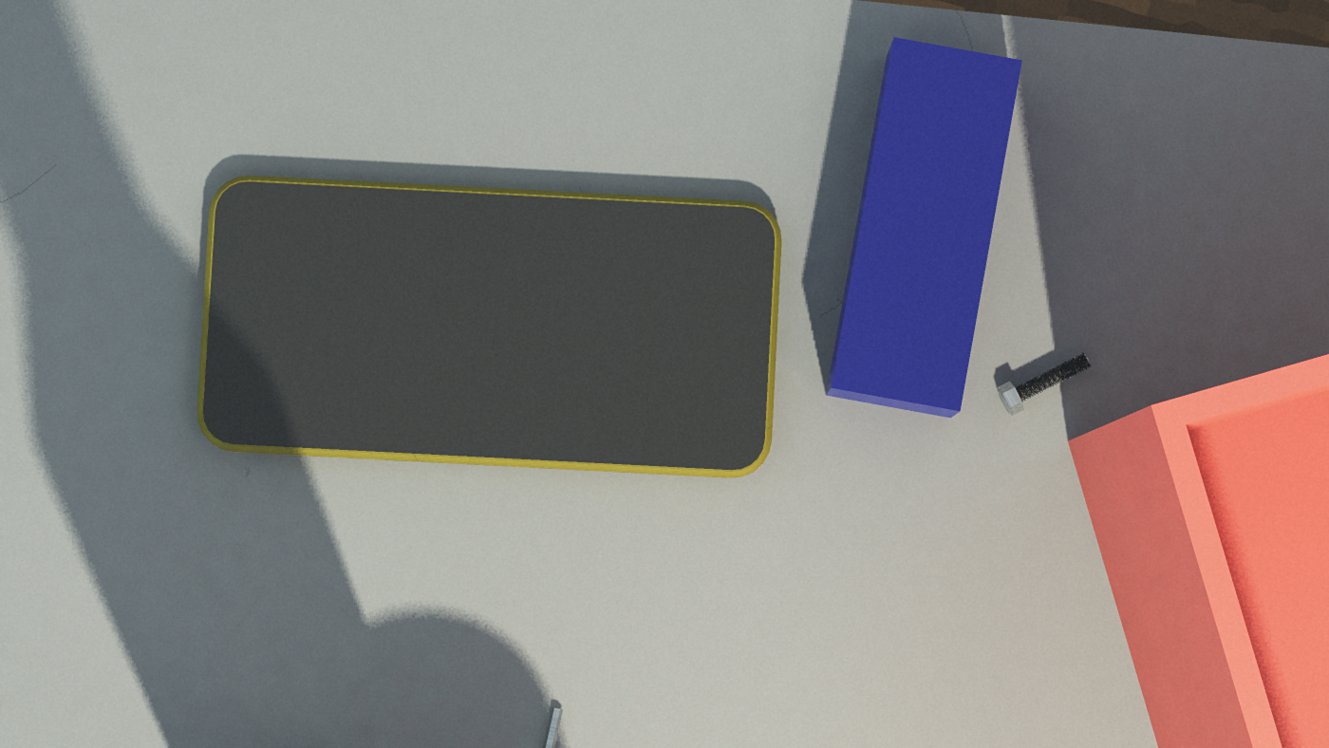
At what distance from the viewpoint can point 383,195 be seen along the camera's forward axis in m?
0.978

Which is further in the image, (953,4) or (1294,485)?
(953,4)

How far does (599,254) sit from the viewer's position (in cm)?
97.7

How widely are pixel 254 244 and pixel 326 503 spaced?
0.075 m

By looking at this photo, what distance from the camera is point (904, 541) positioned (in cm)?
97.9

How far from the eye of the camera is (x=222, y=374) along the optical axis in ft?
3.197

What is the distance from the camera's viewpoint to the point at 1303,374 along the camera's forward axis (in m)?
0.812

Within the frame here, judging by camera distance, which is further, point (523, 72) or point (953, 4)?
point (953, 4)

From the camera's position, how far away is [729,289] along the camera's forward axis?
38.42 inches

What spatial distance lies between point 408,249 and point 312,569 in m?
0.094

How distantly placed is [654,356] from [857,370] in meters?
0.061

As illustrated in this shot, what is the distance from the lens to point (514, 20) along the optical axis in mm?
990

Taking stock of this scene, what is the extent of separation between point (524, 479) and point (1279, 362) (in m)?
0.215

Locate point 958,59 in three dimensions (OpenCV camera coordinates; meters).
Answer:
(0.081, -0.086, 0.956)

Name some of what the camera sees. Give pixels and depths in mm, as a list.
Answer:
- bolt [1039,383]: 977 mm
- block [924,228]: 953 mm

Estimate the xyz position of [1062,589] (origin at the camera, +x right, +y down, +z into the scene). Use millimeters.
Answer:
(112, 60, 978)

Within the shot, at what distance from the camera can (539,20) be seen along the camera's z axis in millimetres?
990
